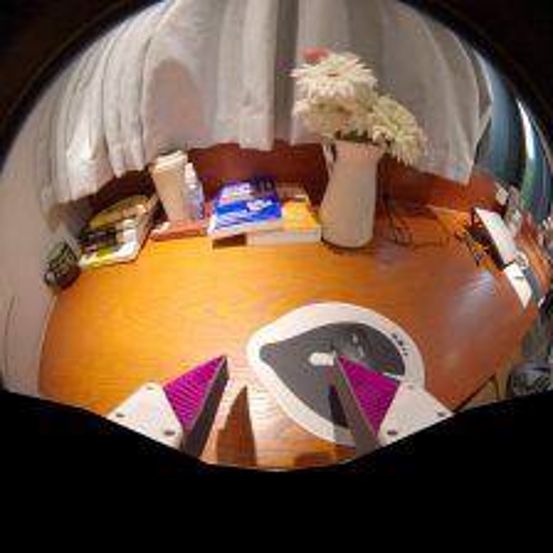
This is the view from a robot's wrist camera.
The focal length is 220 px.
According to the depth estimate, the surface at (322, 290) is 35.7 centimeters from the camera.
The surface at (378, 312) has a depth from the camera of 32.4 centimeters.
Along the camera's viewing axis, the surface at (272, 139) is 33.2 centimeters out.
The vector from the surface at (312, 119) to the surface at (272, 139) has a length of 9.6 centimeters.
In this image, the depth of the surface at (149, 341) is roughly 28.5 centimeters.
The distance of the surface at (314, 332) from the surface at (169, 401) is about 24.3 centimeters.
